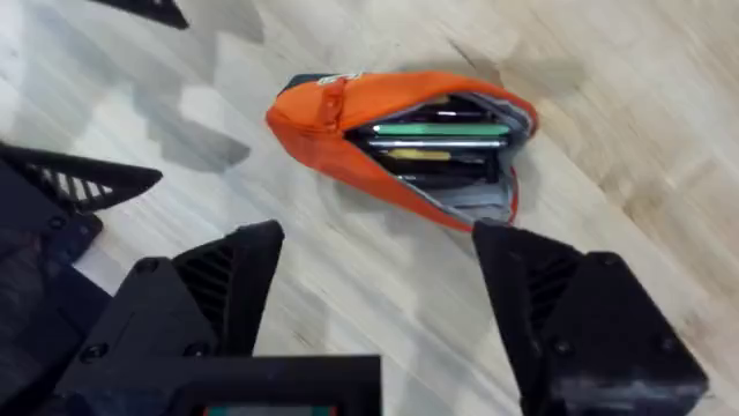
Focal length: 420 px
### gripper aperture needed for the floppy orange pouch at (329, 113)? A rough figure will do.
11 centimeters

